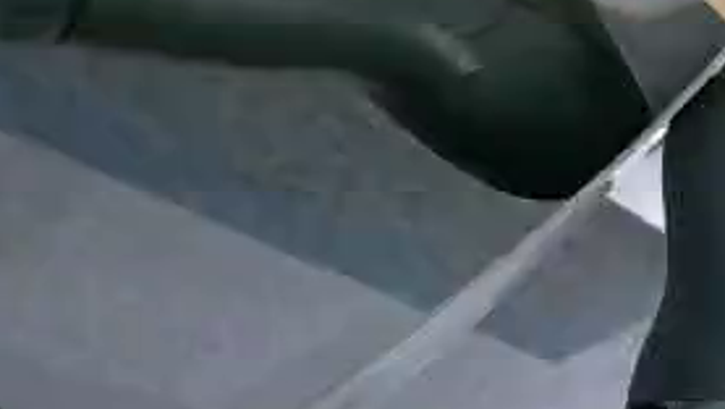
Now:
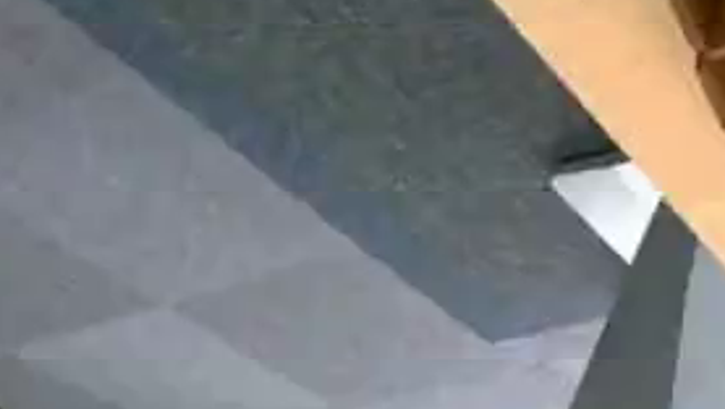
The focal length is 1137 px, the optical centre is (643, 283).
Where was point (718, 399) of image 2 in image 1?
out of view
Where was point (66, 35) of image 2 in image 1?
[31, 158]
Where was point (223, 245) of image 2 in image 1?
[255, 334]
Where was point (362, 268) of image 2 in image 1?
[406, 322]
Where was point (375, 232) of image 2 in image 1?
[412, 281]
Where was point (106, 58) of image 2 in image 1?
[80, 173]
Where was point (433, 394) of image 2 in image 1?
out of view
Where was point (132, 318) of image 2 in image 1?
out of view
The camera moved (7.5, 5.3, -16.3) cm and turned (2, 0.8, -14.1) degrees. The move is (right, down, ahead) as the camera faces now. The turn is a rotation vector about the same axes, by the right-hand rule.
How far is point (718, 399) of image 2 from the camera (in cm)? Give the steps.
Match in image 1: out of view, so can't triangulate
Depth by eye ≈ 157.8 cm
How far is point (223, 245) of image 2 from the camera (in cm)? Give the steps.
Match in image 1: (255, 334)
Lens distortion: small
Without the rotation = (255, 334) rotated by (-2, -0.8, 14.1) degrees = (231, 275)
Disparity in y = 275 - 245 = 30 px
Pixels from centre = 275 - 283 = -8 px
Depth = (focal length × move down - pixels from centre × move ahead) / disparity = (1137 × 5.3 - (-8) × (-16.3)) / 30 = (6026.1 - 130.4) / 30 = 5895.7 / 30 = 196.5 cm
